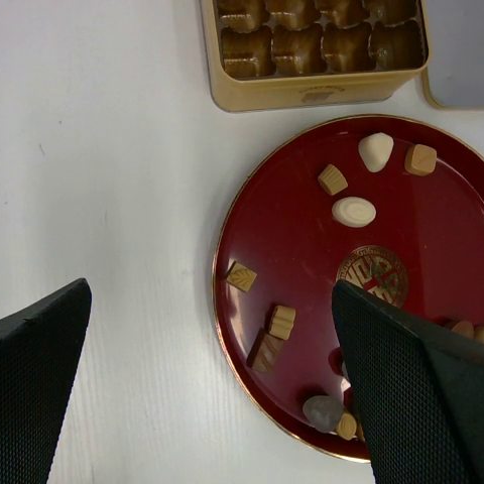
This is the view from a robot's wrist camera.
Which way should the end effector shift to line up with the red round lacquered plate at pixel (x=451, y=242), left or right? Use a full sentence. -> Horizontally, the red round lacquered plate at pixel (x=451, y=242) is offset from the gripper to the right.
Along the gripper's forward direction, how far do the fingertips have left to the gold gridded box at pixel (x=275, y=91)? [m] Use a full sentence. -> Measured along the approach axis, the fingertips are short of the gold gridded box at pixel (x=275, y=91) by 0.225 meters.
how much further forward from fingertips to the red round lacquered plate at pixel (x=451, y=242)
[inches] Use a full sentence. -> Only counting the approach direction, the red round lacquered plate at pixel (x=451, y=242) is forward of the fingertip plane by 6.2 inches.
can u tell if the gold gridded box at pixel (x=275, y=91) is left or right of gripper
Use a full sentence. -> From the hand's current position, the gold gridded box at pixel (x=275, y=91) is to the right.
